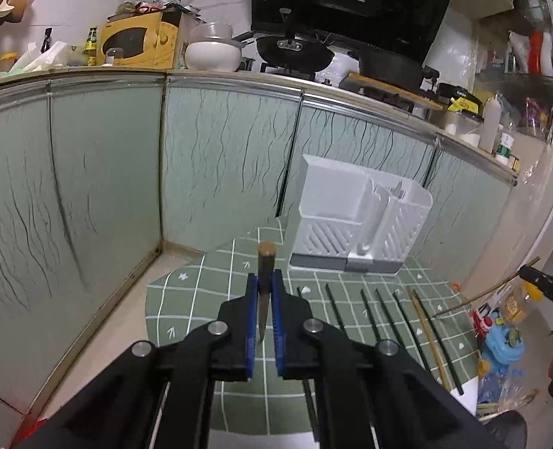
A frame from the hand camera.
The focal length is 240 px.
Prompt: Distance from the surface at (121, 273) to the surface at (123, 255)? Report lengths in inches.
Response: Close to 2.7 in.

Prompt: Tell me how far into the scene the surface at (327, 253) sits, measured from the camera. Report lengths in inches.
Response: Close to 15.9 in.

Prompt: Depth of the surface at (411, 94) from the viewer? Report lengths in inches.
Response: 27.5 in, roughly.

Prompt: How far off is the surface at (123, 255) from whoever took this picture? Report lengths in inches.
Response: 27.4 in or so.

Prompt: Is the distance from the camera to the surface at (345, 195) smaller than the distance from the camera to the surface at (121, 273)?
Response: Yep.

Prompt: Calculate the distance from the surface at (188, 307) to the surface at (87, 129). Report lengths in inches.
Response: Just about 18.7 in.

Prompt: Depth reading at the surface at (188, 307)? Report lengths in inches.
Response: 11.8 in, roughly.

Prompt: If I'm looking through this camera, how far away is the surface at (87, 129)? Report lengths in inches.
Response: Looks like 16.0 in.

